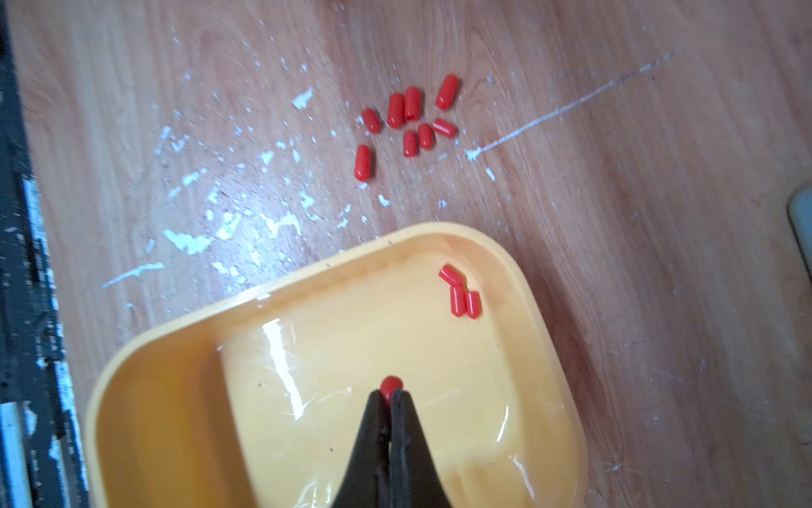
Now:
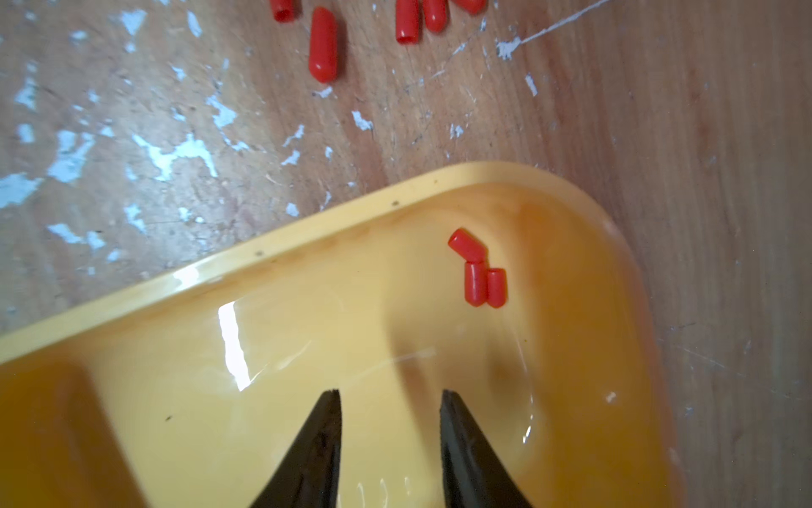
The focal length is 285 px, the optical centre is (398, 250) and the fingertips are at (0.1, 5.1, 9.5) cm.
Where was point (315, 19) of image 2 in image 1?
[358, 149]
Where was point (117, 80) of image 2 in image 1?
[256, 186]
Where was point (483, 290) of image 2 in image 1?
[463, 305]
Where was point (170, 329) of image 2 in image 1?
[267, 325]
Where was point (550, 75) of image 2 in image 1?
[503, 167]
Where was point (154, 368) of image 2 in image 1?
[255, 350]
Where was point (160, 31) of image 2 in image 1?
[279, 161]
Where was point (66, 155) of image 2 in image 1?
[226, 225]
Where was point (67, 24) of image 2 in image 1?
[236, 161]
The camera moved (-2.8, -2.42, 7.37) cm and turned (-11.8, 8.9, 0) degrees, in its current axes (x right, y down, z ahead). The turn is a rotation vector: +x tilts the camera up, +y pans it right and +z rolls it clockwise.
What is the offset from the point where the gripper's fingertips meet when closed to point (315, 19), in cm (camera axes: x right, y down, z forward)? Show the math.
Same point in image 1: (358, 149)
Lens distortion: small
Corrected for the turn = (358, 149) rotated by (11.8, -8.9, 0) degrees = (304, 71)
Shift in y = 71 - 19 = 52 px
Pixels from centre = 71 - 250 = -179 px
Depth = (focal length * move down - pixels from centre * move ahead) / shift = (285 * (-2.42) - (-179) * 7.37) / 52 = (-689.7 - (-1319.23)) / 52 = 629.53 / 52 = 12.1 cm
Right of the camera ≈ -3.5 cm
Down from the camera ≈ -9.1 cm
From the fingertips = (right, down, depth) - fingertips = (-3.5, -9.1, 12.1) - (0.1, 5.1, 9.5) = (-3.6, -14.2, 2.6) cm
If I closed now, would that point be between the fingertips? no
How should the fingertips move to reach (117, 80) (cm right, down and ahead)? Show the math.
Same point in image 1: (256, 186)
Lens distortion: small
Corrected for the turn = (256, 186) rotated by (11.8, -8.9, 0) degrees = (181, 110)
Shift in x = 181 - 117 = 64 px
Pixels from centre = 181 - 398 = -217 px
Depth = (focal length * move right - pixels from centre * move ahead) / shift = (285 * (-2.8) - (-217) * 7.37) / 64 = (-798 - (-1599.29)) / 64 = 801.29 / 64 = 12.5 cm
Right of the camera ≈ -12.4 cm
Down from the camera ≈ -7.0 cm
From the fingertips = (right, down, depth) - fingertips = (-12.4, -7.0, 12.5) - (0.1, 5.1, 9.5) = (-12.5, -12.1, 3.0) cm
If I closed now, would that point be between the fingertips? no
